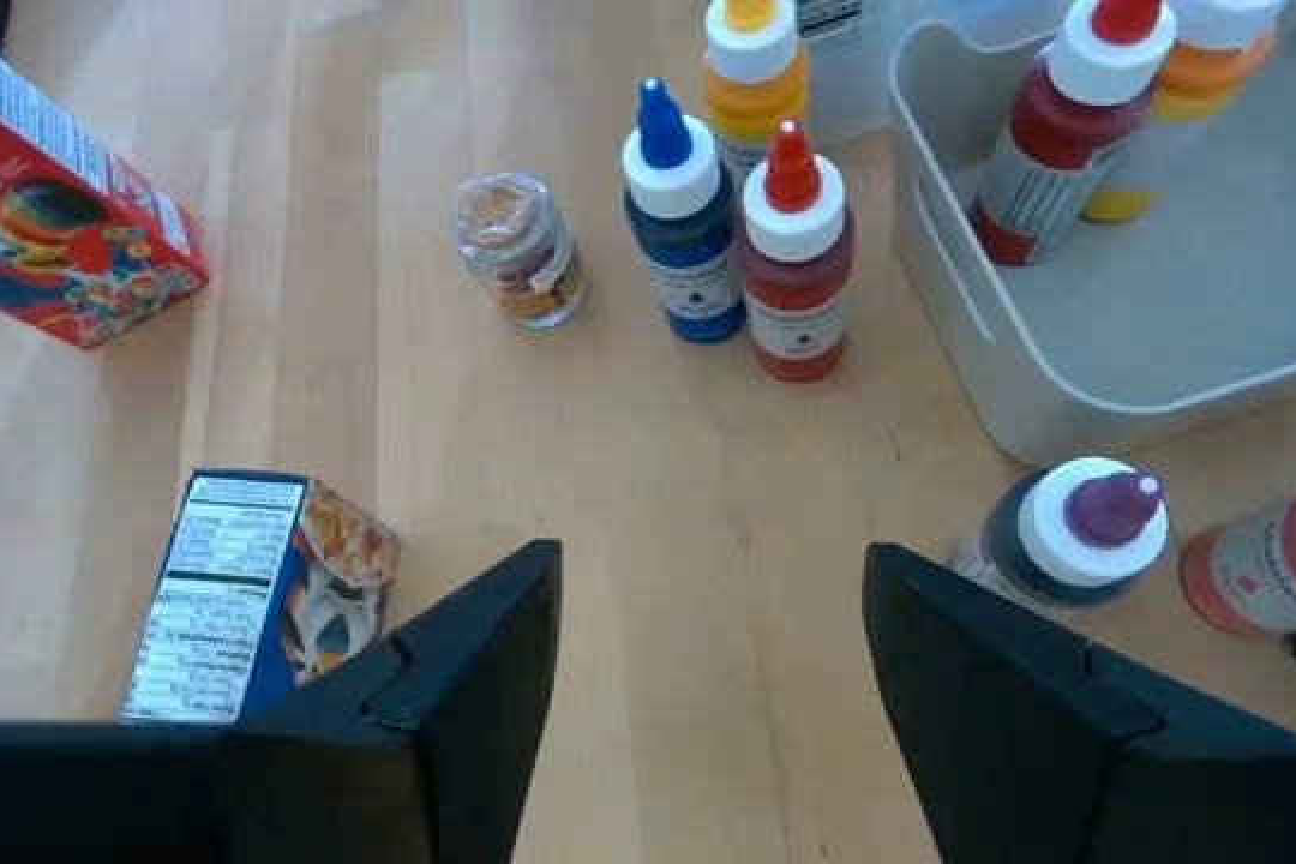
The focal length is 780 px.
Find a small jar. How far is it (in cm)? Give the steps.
Pixel: (522, 248)
Edge pixels: (493, 175), (544, 328)
Span in the image = √((544 − 493)² + (328 − 175)²) = 161 px
Physical span ≈ 6.2 cm
Distance from the camera = focal length × physical span / span in the image = 780 × 6.2 / 161 = 30.0 cm
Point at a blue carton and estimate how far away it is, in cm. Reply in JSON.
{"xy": [258, 589], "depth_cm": 22.4}
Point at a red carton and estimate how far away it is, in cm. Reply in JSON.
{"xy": [20, 195], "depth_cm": 29.1}
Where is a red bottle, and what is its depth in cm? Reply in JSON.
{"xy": [795, 265], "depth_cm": 22.0}
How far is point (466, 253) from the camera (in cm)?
28.1
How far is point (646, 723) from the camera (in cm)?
26.5
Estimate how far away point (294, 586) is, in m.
0.233
